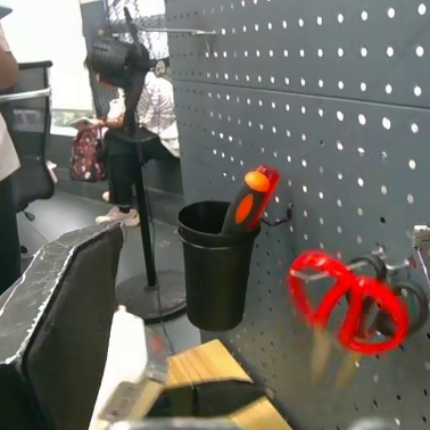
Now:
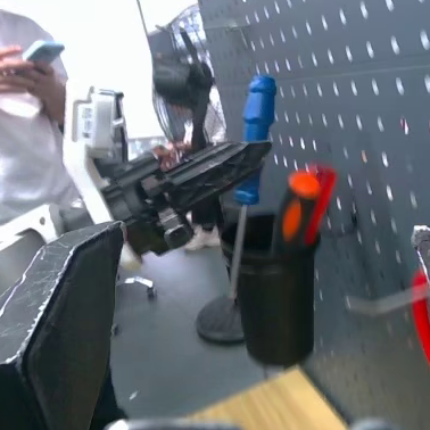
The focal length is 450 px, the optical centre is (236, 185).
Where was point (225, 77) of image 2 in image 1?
[182, 74]
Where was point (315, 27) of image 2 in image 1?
[277, 54]
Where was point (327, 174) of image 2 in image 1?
[272, 173]
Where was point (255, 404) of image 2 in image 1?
[179, 368]
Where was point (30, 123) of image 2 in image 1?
out of view
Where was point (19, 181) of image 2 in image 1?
out of view
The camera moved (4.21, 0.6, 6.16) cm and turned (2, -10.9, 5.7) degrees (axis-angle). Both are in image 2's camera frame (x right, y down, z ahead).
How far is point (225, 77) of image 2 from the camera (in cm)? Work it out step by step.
Match in image 1: (182, 74)
Lens distortion: small
Corrected for the turn = (182, 74) rotated by (-2, 10.9, -5.7) degrees = (258, 93)
Parallax in x = 258 - 225 = 33 px
Pixels from centre = 258 - 236 = 22 px
Depth = (focal length * move right - pixels from centre * move ahead) / parallax = (450 * 4.21 - 22 * 6.16) / 33 = (1894.5 - 135.52) / 33 = 1758.98 / 33 = 53.3 cm
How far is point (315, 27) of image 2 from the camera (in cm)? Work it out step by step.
Match in image 1: (277, 54)
Lens distortion: small
Corrected for the turn = (277, 54) rotated by (-2, 10.9, -5.7) degrees = (352, 59)
Parallax in x = 352 - 315 = 37 px
Pixels from centre = 352 - 236 = 116 px
Depth = (focal length * move right - pixels from centre * move ahead) / parallax = (450 * 4.21 - 116 * 6.16) / 37 = (1894.5 - 714.56) / 37 = 1179.94 / 37 = 31.9 cm
